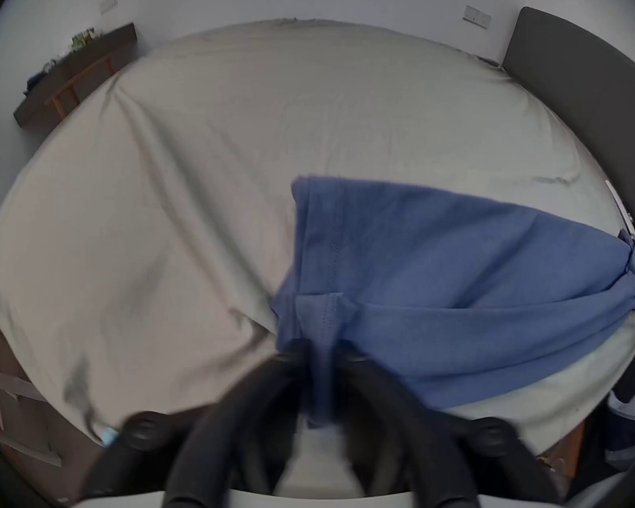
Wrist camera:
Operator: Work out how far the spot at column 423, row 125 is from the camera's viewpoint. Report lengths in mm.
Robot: Looks like 250 millimetres.
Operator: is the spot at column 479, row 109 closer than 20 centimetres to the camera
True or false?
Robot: false
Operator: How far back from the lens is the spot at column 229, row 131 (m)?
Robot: About 0.229 metres.
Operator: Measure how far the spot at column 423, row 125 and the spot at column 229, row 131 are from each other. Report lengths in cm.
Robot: Best guess: 25.0 centimetres.
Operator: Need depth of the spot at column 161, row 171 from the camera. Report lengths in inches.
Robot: 7.8 inches or so.
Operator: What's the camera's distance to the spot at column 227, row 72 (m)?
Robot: Somewhere near 0.329 metres.
